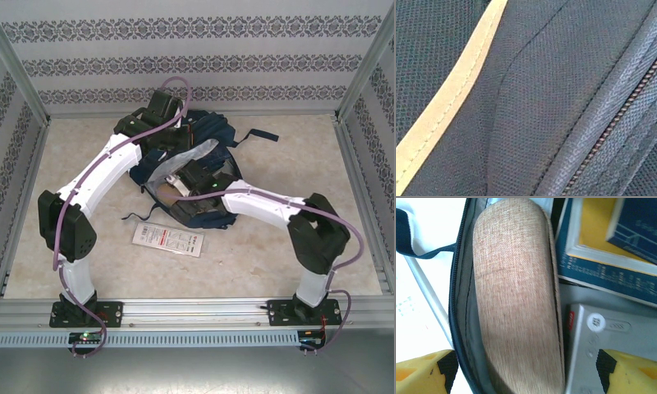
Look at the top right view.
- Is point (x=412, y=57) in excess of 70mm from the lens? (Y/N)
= Y
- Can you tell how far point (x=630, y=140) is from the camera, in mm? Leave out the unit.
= 95
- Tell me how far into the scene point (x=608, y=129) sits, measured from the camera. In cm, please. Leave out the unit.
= 9.0
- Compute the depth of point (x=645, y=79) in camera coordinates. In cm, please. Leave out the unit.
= 9.6
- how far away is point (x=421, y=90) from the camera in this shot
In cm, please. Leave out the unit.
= 13.4
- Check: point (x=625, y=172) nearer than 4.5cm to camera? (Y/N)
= N
